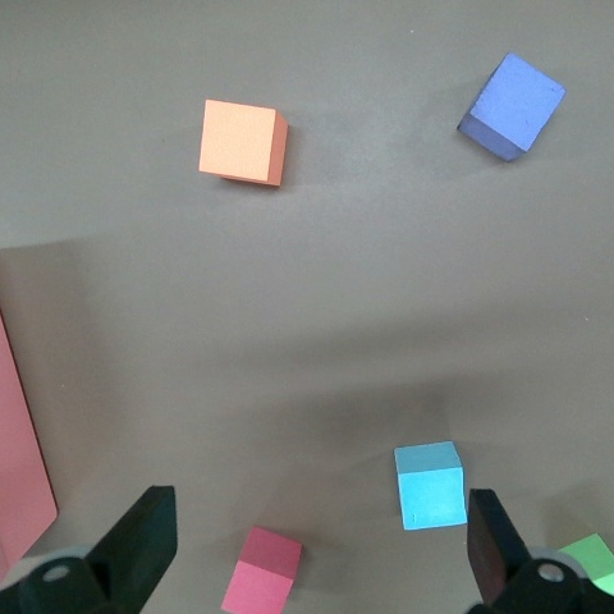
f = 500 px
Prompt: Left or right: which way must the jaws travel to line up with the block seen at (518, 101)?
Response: Hmm, right.

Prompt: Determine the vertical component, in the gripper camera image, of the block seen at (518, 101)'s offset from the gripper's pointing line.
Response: Moving 215 millimetres up aligns it.

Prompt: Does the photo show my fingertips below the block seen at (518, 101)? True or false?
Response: True.

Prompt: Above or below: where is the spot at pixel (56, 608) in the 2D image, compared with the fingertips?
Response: In the 2D image, the spot at pixel (56, 608) is below the fingertips.

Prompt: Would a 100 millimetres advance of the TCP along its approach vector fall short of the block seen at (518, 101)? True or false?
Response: True.

